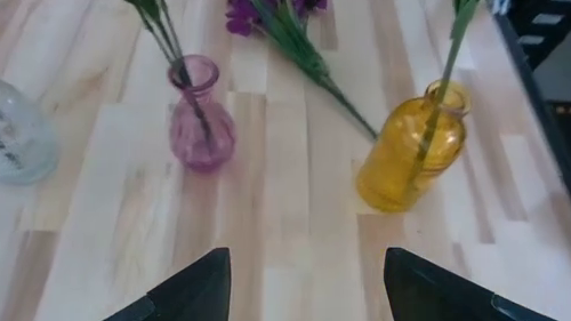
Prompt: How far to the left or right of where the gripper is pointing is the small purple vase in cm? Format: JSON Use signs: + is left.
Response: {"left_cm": 7.0}

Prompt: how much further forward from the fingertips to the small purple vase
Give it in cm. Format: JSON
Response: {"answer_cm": 21.7}

